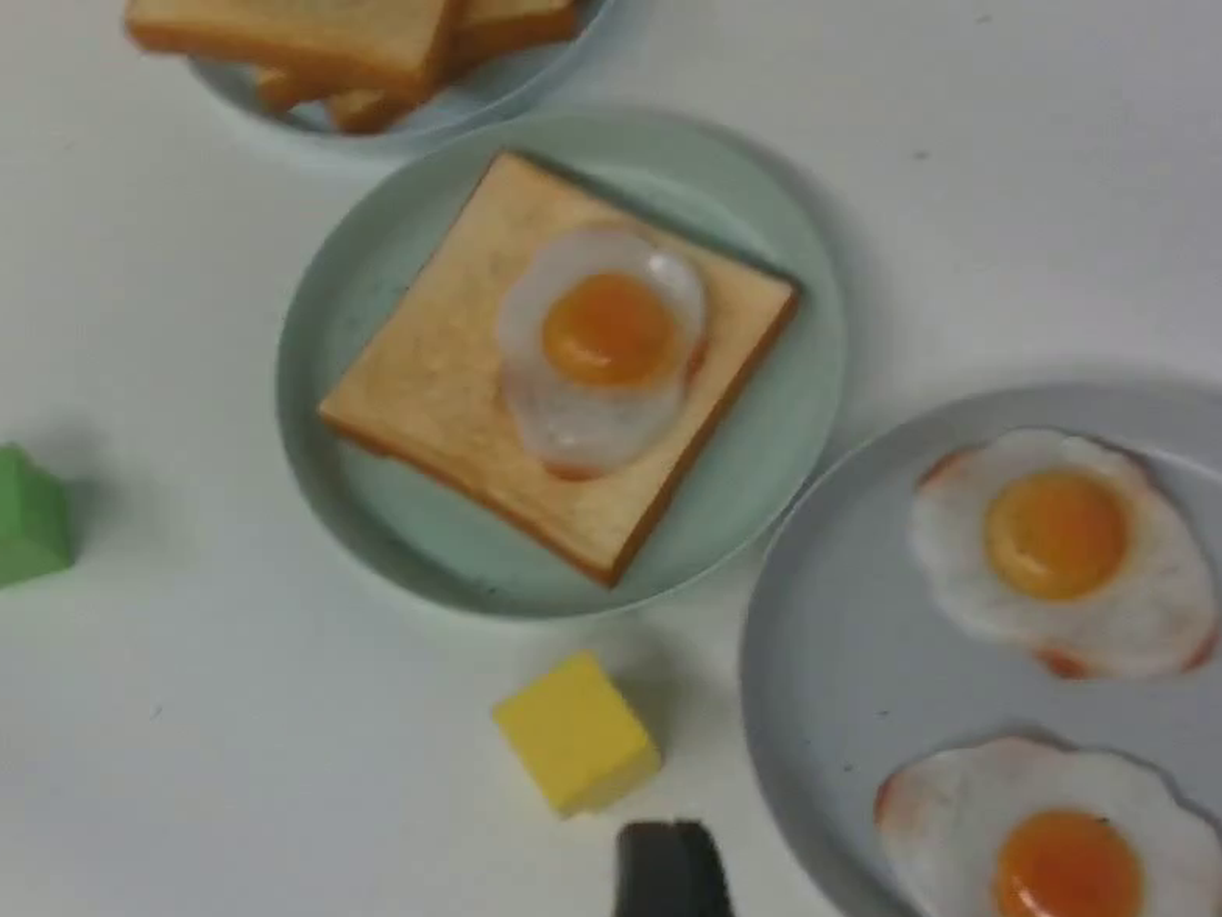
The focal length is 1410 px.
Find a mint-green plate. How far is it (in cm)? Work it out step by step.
Position in the image: (649, 158)
Endpoints: (278, 364), (845, 364)
Size in pixels = 845 - 278 = 567 px
Actual size ≈ 18.8 cm
Depth = focal length * actual size / size in pixels = 1410 * 18.8 / 567 = 46.8 cm
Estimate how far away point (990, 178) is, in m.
0.472
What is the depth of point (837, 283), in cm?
45.1
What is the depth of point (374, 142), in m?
0.508
